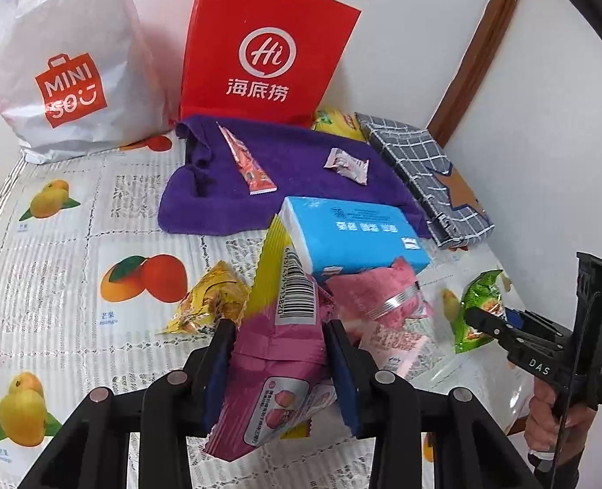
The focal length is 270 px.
* **estimated depth of the spot at pixel [488, 195]:** 60.5 cm
* **extra camera distance the spot at pixel [283, 85] compared to the spot at pixel [297, 239]:** 13.3 cm
* **Distance (the spot at pixel [297, 239], the spot at pixel [488, 195]):** 65.6 cm
* **farther from camera (the spot at pixel [209, 398] vs the spot at pixel [353, 289]):** The spot at pixel [353, 289]
* **estimated depth of the spot at pixel [345, 449]:** 16.9 cm
* **camera range to the spot at pixel [135, 381]:** 15.2 cm
